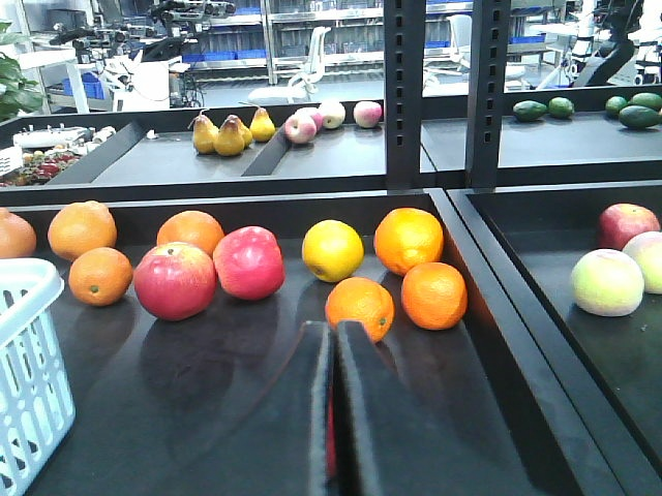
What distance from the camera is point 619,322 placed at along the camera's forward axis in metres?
0.58

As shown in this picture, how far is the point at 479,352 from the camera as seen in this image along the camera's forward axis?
1.737 ft

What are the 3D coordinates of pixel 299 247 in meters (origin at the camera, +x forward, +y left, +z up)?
(0.803, 0.045, -0.023)

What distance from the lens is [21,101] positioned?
7.526 ft

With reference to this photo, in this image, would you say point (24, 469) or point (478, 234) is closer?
point (24, 469)

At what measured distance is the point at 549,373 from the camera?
413mm

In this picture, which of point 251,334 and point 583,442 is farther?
point 251,334

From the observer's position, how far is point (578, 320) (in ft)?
1.92

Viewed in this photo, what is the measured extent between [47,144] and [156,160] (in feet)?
1.11

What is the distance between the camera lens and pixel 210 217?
2.438 feet

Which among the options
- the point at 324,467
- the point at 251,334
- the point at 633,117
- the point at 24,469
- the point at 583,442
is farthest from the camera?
the point at 633,117

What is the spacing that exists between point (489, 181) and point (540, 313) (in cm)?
35.4

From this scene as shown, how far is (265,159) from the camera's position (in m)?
1.18

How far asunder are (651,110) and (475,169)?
76.7 cm

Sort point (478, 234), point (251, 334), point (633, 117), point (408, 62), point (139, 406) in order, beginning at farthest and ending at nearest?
1. point (633, 117)
2. point (408, 62)
3. point (478, 234)
4. point (251, 334)
5. point (139, 406)

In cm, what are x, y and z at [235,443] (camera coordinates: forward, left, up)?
(6.9, 1.2, -2.8)

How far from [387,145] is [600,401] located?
0.51 meters

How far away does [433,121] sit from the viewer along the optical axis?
1.50 metres

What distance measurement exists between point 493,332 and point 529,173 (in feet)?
1.55

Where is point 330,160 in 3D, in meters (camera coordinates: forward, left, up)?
(1.211, -0.006, 0.171)

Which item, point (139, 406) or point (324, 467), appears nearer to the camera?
point (324, 467)

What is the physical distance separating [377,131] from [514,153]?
1.324ft

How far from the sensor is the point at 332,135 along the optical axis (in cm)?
141.8
